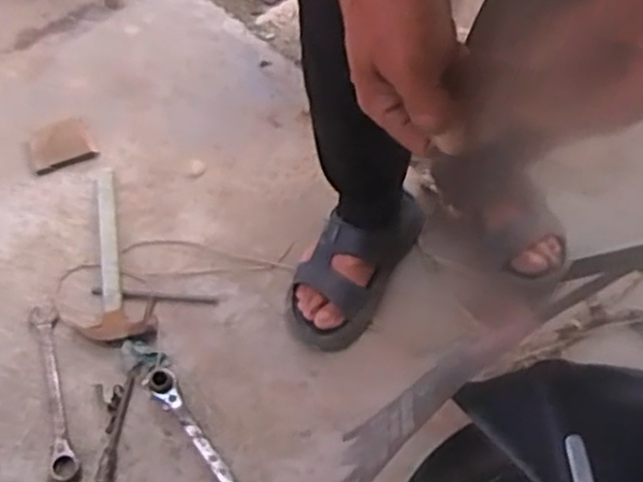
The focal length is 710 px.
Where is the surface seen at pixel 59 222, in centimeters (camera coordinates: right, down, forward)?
(-43.1, -3.1, 112.2)

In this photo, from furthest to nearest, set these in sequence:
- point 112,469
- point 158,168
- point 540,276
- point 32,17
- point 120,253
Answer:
point 32,17 > point 158,168 > point 120,253 > point 540,276 > point 112,469

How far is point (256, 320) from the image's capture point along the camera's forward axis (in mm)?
1030

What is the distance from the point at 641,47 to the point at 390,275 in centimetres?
68.0

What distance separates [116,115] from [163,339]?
469 mm

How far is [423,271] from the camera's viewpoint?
3.491 feet

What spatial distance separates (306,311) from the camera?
988 millimetres

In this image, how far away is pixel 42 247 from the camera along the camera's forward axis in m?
1.099

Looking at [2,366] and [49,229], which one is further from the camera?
[49,229]

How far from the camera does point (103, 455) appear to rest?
0.897 metres

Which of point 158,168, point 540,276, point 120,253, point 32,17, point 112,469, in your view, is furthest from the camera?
point 32,17

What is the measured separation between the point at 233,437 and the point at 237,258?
288 millimetres

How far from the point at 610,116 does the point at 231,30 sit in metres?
1.116

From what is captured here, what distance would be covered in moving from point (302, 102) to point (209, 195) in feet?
0.847

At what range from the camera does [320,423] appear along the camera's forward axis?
37.06 inches

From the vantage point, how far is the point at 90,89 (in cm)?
128.5

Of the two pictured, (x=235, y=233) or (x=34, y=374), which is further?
(x=235, y=233)

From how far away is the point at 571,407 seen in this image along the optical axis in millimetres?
658

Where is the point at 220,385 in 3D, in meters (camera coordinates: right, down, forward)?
(-0.142, 0.202, 0.971)

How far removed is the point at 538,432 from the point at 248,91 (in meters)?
0.856

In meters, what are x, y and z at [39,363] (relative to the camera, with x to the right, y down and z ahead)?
(-0.411, 0.178, 0.981)

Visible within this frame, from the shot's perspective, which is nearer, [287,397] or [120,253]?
[287,397]

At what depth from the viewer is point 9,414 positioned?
0.935m
